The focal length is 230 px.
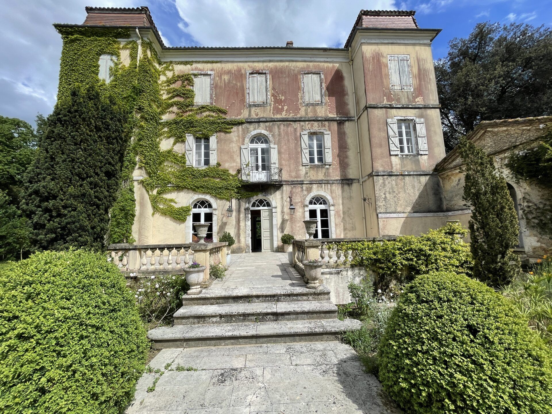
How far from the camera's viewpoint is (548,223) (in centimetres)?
662

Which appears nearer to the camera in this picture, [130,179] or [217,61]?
[130,179]

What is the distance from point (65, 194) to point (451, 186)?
15.1 metres

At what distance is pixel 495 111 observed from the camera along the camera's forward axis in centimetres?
1595

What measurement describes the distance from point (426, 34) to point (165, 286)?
16.1 meters

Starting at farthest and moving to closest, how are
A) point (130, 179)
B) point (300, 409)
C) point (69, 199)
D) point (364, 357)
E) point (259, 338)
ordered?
point (130, 179) > point (69, 199) > point (259, 338) > point (364, 357) > point (300, 409)

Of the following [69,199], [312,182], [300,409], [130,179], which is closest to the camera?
[300,409]

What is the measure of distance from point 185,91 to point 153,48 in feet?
8.04

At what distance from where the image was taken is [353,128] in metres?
12.7

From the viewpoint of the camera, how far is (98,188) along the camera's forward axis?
8.60 m

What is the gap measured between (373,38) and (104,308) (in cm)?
1496

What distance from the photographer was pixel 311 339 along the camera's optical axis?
387 centimetres

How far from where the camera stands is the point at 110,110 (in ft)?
30.9

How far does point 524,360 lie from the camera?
1.90m

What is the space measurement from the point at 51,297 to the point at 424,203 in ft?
40.6

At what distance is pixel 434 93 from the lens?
11844mm

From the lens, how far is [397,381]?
2.28 meters

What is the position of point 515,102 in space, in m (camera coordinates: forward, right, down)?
(15.13, 15.54, -6.79)

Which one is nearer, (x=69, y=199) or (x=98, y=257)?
(x=98, y=257)

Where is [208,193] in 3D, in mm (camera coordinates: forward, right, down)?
(11906, -3466, -696)

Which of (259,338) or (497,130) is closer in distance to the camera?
(259,338)

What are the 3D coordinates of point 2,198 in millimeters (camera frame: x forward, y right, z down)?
(13914, -16294, -522)

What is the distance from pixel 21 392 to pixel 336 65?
15.5m
